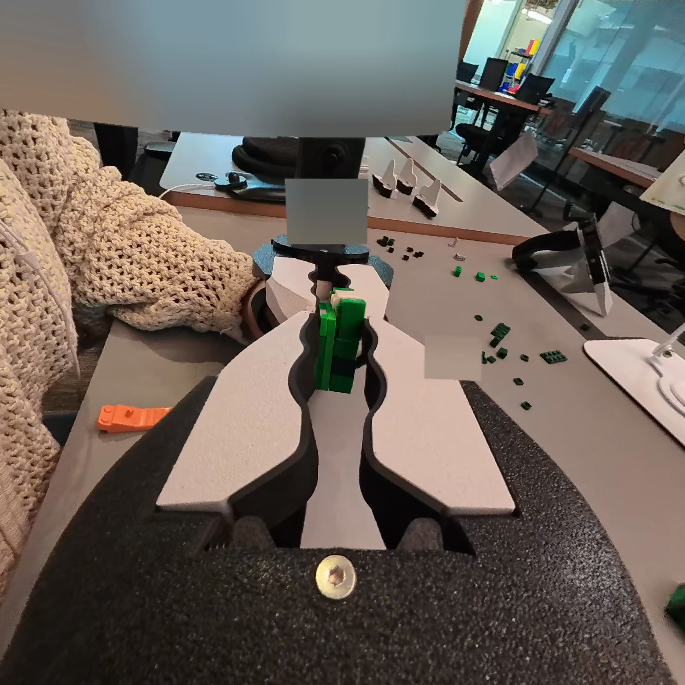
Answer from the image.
Of the two, the surface at [430, 471] and the surface at [575, 465], the one nearest the camera is the surface at [430, 471].
Of the two, the surface at [68, 338] and the surface at [661, 500], the one nearest the camera is the surface at [68, 338].
Of the two, the surface at [484, 395] and the surface at [410, 313], the one nearest the camera is the surface at [484, 395].
distance from the surface at [661, 500] to the surface at [575, 465] is roughly 75 millimeters
